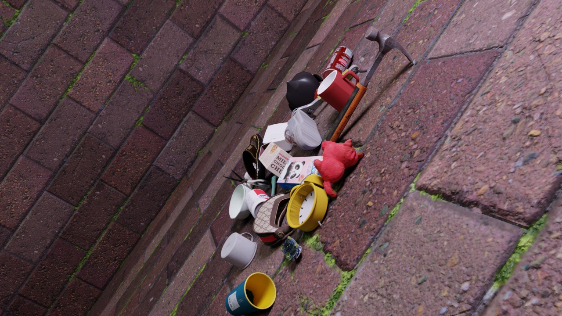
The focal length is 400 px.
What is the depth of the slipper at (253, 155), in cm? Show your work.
Edge pixels: (253, 134), (258, 179)
True size across the view ≈ 16.1 cm
Size in the image = √((258 − 253)² + (179 − 134)²) = 45 px
Depth = focal length × true size / size in the image = 400 × 16.1 / 45 = 143.1 cm
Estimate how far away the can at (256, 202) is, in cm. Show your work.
Edge pixels: (264, 191), (249, 212)
True size across the view ≈ 7.5 cm
Size in the image = √((264 − 249)² + (212 − 191)²) = 26 px
Depth = focal length × true size / size in the image = 400 × 7.5 / 26 = 115.4 cm
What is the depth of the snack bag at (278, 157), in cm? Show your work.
Edge pixels: (261, 148), (285, 166)
True size across the view ≈ 9.3 cm
Size in the image = √((285 − 261)² + (166 − 148)²) = 30 px
Depth = focal length × true size / size in the image = 400 × 9.3 / 30 = 124.0 cm
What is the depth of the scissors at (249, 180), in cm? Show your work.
Edge pixels: (232, 172), (271, 186)
True size across the view ≈ 13.7 cm
Size in the image = √((271 − 232)² + (186 − 172)²) = 41 px
Depth = focal length × true size / size in the image = 400 × 13.7 / 41 = 133.7 cm
